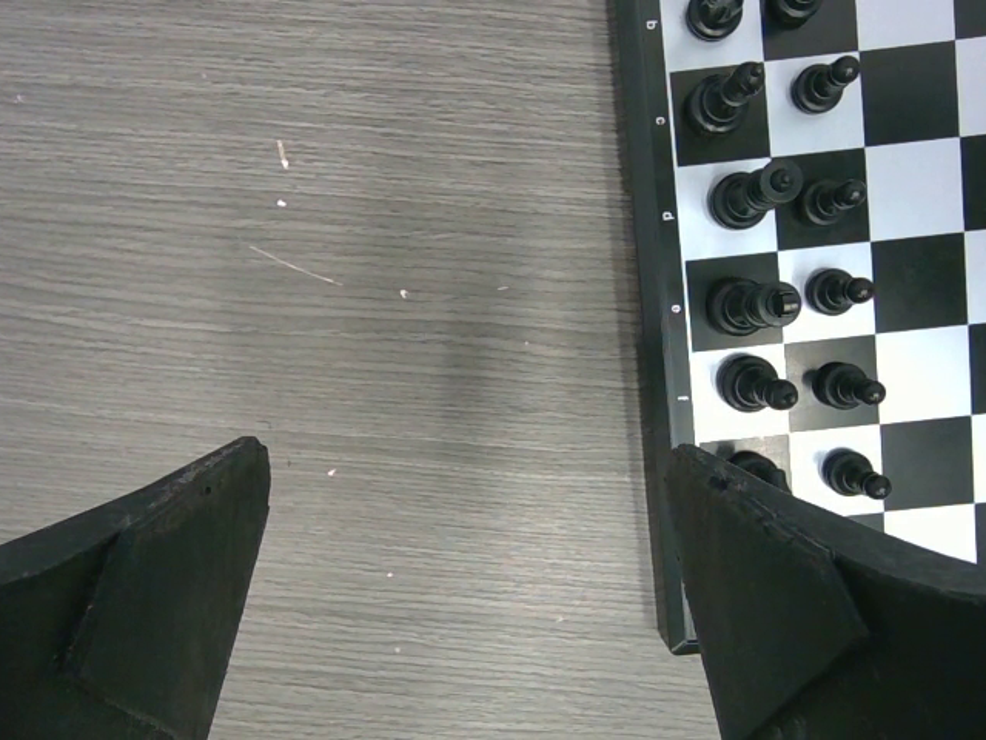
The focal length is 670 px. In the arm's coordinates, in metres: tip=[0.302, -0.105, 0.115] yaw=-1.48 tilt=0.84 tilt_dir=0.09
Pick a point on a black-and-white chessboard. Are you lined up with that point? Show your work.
Black-and-white chessboard: at (977, 127)
Spot straight below the gripper: (469, 411)
Gap right in the picture ≈ 0.169 m
Gap up in the picture ≈ 0.097 m
Picture right, in the arm's axes = (cos(yaw), sin(yaw)) = (cos(-1.48), sin(-1.48)) = (0.091, -0.996)
Picture up, in the arm's axes = (-sin(yaw), cos(yaw)) = (0.996, 0.091)
Move = gap right · picture right + gap up · picture up = 0.169 · (0.091, -0.996) + 0.097 · (0.996, 0.091) = (0.112, -0.159) m
Goal = tip + move = (0.302, -0.105) + (0.112, -0.159) = (0.414, -0.264) m
Length of the move = √(0.112² + (-0.159)²) = 0.194 m
Lined up (within 0.02 m)? 0.194 ≥ 0.02, so no
